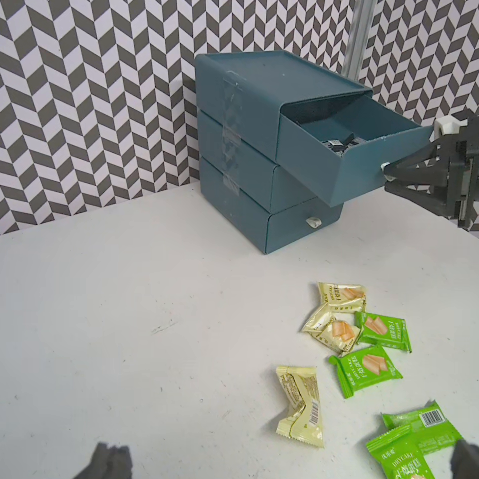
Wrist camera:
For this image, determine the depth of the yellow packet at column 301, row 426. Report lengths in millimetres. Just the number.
352
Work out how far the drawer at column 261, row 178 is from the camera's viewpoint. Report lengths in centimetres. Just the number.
49.0
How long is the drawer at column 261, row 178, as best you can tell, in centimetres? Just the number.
20.7
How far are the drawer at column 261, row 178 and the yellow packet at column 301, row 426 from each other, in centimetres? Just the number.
31.0
